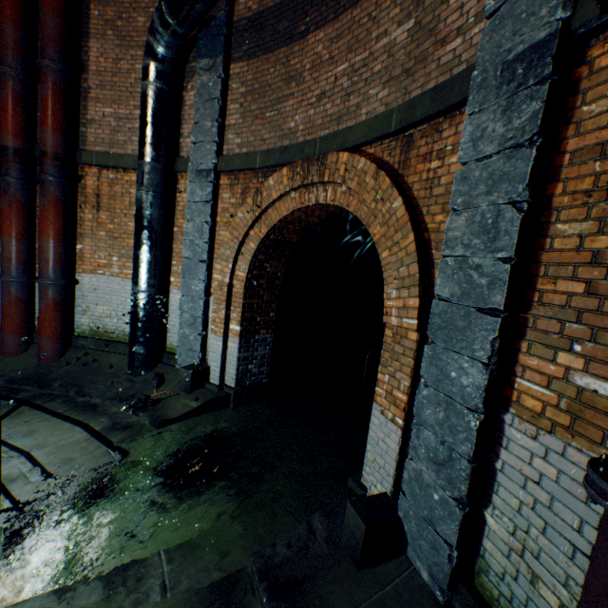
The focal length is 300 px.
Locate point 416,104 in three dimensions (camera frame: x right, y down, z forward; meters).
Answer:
(1.19, -2.11, 3.20)

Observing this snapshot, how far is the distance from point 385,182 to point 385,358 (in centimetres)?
205

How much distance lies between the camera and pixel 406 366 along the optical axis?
3.14 m

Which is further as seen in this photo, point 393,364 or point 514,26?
point 393,364

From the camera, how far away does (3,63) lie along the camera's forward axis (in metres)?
5.96

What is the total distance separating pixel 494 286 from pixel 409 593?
2676 mm

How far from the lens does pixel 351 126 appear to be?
4.05 metres

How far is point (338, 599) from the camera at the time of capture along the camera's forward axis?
2680mm

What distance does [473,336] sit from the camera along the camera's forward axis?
2359mm

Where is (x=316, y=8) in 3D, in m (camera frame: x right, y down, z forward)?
(0.20, -4.57, 4.70)

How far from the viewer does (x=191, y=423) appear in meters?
5.50

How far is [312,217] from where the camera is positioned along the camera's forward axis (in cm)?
549

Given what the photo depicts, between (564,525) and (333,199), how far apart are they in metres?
4.07

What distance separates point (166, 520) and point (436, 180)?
4934 mm

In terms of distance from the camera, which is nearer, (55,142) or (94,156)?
(55,142)

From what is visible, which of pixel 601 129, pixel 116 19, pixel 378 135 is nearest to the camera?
pixel 601 129

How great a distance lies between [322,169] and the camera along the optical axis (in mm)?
4441

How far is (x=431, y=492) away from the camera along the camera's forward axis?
2.64 meters

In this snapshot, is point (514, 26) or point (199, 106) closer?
point (514, 26)

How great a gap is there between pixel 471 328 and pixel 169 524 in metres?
4.00

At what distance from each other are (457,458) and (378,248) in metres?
2.37

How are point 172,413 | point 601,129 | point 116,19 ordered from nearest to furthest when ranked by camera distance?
1. point 601,129
2. point 172,413
3. point 116,19

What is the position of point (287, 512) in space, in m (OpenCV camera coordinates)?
(-0.21, 2.63, 3.84)
